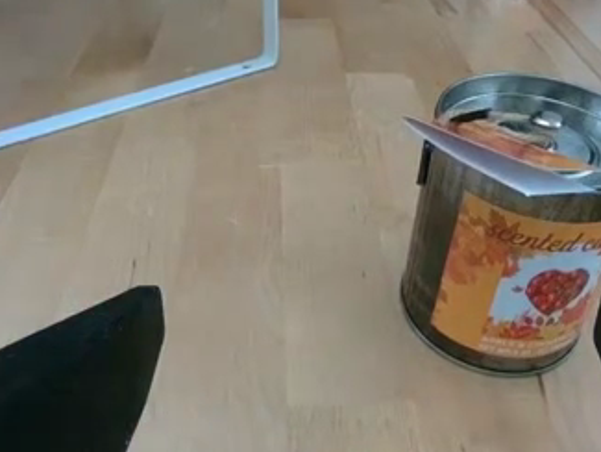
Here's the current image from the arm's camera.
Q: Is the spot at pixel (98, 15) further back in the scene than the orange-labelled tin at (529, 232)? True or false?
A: true
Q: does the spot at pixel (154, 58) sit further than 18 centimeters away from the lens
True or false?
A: true
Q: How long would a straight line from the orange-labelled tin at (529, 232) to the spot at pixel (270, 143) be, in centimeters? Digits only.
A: 19.6
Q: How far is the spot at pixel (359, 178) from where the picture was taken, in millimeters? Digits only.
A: 327
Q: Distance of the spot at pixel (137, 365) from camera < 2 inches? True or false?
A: false
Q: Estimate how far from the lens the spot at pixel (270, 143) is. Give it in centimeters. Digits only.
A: 35.1
